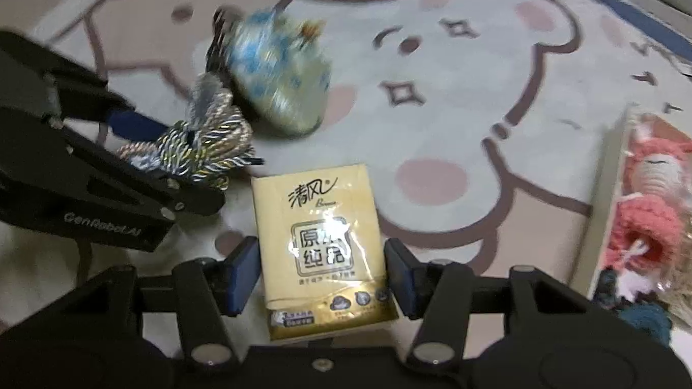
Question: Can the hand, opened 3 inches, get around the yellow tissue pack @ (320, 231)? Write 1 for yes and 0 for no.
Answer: 1

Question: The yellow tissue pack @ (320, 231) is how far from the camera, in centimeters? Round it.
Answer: approximately 13 centimeters

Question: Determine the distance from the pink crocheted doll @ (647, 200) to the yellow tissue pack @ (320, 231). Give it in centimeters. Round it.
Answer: approximately 22 centimeters

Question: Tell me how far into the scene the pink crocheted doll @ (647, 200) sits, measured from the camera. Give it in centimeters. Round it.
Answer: approximately 18 centimeters

